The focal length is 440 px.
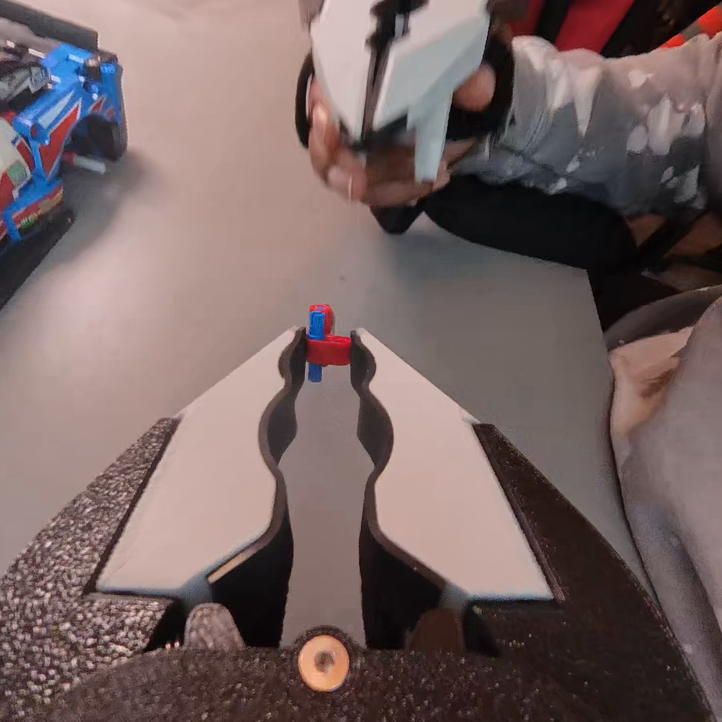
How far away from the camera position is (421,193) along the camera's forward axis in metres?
0.246

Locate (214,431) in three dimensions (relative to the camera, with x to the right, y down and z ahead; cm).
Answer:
(-3.1, 1.5, 9.0)

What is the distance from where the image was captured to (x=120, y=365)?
0.630ft

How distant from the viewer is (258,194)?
0.292 metres

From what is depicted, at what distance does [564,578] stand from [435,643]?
0.077ft

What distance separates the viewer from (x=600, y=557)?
0.230ft

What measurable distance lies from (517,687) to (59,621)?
0.192 feet

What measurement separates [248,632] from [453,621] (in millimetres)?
121

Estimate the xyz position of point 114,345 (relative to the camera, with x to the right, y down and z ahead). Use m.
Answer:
(-0.115, -0.007, 0.197)

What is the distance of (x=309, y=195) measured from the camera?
1.012 feet

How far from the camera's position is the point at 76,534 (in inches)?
2.60

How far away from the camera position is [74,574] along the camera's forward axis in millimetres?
61

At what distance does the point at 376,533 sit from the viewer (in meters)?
0.071

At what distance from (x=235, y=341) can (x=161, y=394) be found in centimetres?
4.6

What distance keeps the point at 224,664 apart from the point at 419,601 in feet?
0.103

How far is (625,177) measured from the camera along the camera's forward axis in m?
0.334

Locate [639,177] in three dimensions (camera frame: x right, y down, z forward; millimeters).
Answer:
(195, -128, 335)
